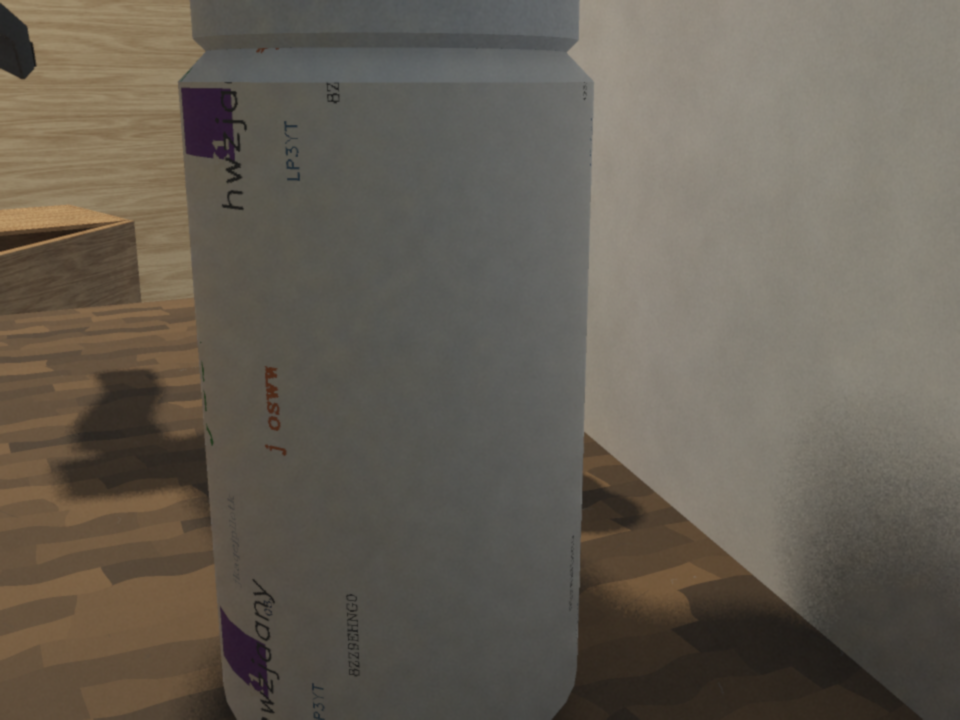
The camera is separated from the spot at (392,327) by 15.7 cm.
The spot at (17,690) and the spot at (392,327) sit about 12.5 cm from each other.
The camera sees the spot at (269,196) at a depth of 15.5 cm.
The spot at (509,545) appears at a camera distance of 17.4 cm.
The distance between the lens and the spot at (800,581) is 24.1 cm.
